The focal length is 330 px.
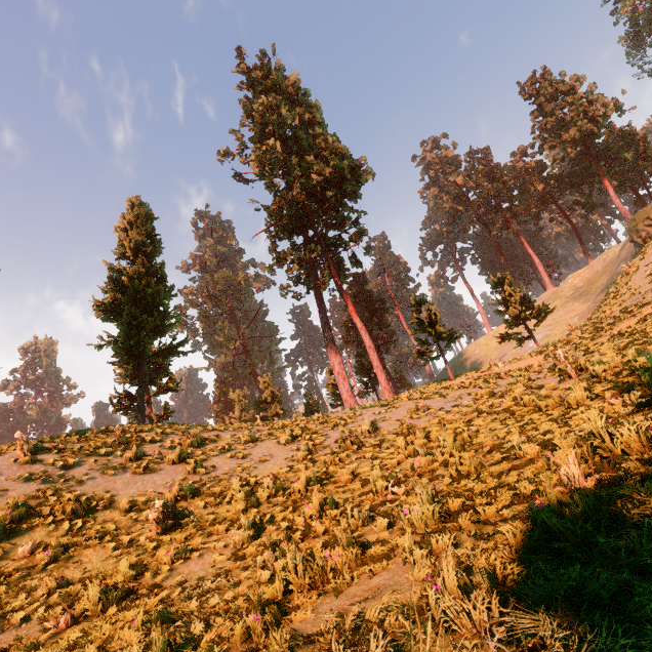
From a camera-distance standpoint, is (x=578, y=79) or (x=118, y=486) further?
(x=578, y=79)

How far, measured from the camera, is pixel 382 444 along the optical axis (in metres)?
9.52

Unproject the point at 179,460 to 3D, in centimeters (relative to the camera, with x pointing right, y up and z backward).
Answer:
(-479, -441, -1074)

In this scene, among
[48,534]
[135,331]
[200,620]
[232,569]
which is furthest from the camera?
[135,331]

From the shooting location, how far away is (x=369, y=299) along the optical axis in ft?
162

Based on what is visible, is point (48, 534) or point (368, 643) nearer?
point (368, 643)

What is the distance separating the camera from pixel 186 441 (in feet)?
40.6

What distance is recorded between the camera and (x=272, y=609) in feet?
9.74

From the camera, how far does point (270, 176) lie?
93.6 ft

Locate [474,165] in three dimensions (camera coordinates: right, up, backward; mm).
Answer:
(28519, 30921, -63230)

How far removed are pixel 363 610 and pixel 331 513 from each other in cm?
343

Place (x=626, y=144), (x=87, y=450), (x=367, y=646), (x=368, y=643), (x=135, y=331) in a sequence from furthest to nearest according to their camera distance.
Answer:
(x=626, y=144), (x=135, y=331), (x=87, y=450), (x=368, y=643), (x=367, y=646)

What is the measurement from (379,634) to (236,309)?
73.0 m

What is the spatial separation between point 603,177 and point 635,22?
121 ft

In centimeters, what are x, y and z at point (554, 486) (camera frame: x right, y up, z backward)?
(240, -169, -345)

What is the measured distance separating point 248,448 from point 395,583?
9665mm

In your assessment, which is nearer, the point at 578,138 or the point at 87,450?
the point at 87,450

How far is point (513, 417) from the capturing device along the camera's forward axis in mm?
7944

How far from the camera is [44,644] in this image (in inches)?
162

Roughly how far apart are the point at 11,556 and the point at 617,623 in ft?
31.1

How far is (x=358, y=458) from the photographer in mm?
8844

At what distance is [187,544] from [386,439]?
5749 mm

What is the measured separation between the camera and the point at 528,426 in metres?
6.45
